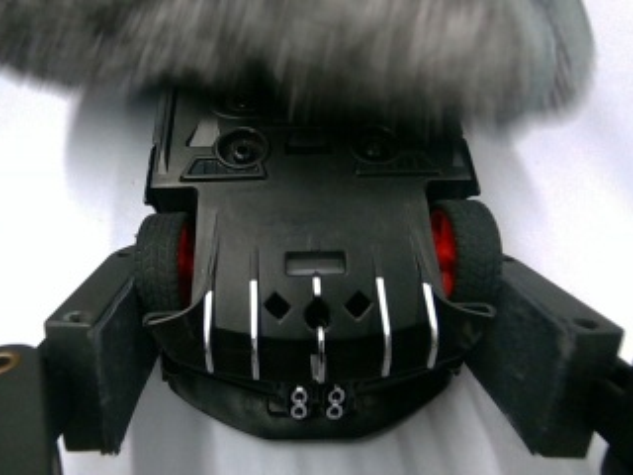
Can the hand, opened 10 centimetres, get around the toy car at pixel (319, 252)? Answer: yes
